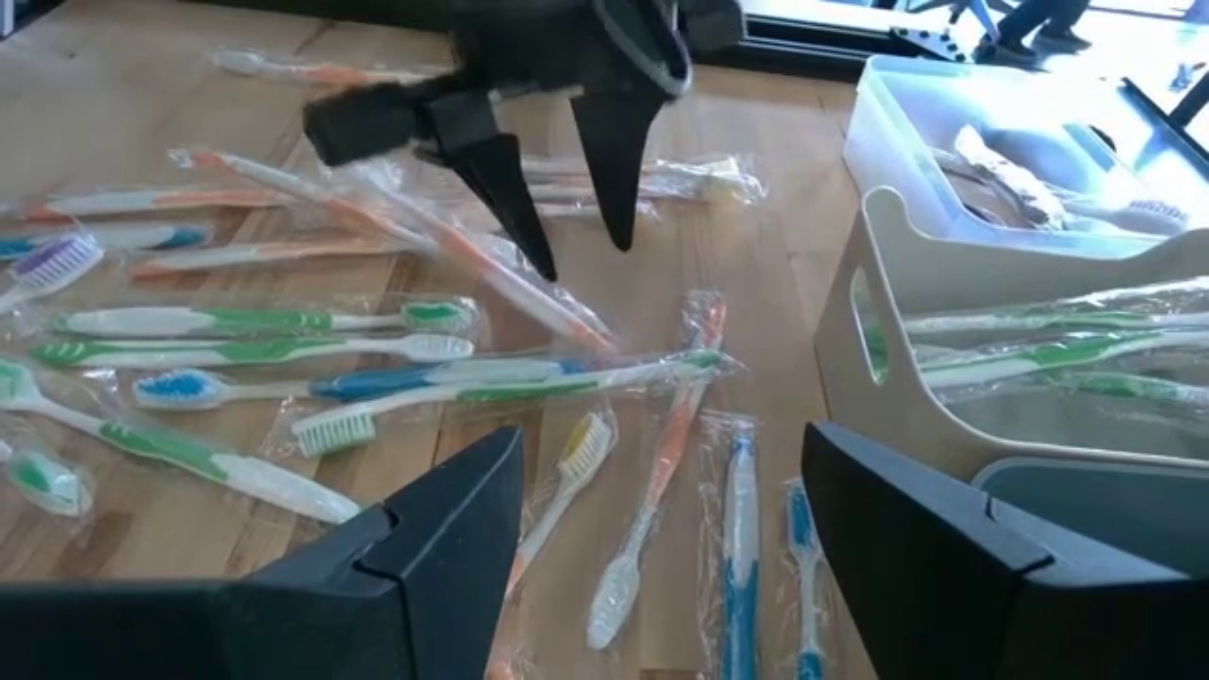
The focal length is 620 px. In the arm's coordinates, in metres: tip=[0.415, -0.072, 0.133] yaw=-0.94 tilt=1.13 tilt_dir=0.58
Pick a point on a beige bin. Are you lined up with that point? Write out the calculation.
Beige bin: at (926, 274)
Where the gripper would land if lowered vertically: (607, 676)
Error right in the image ≈ 0.152 m
Error up in the image ≈ 0.173 m
Image right, in the arm's axes = (cos(yaw), sin(yaw)) = (cos(-0.94), sin(-0.94)) = (0.590, -0.808)
Image up, in the arm's axes = (-sin(yaw), cos(yaw)) = (0.808, 0.590)
Move = error right * image right + error up * image up = 0.152 * (0.590, -0.808) + 0.173 * (0.808, 0.590) = (0.229, -0.021) m
Goal = tip + move = (0.415, -0.072) + (0.229, -0.021) = (0.644, -0.093) m
Distance to move = sqrt(0.229^2 + (-0.021)^2) = 0.230 m
Lined up (within 0.02 m)? 0.230 >= 0.02, so no
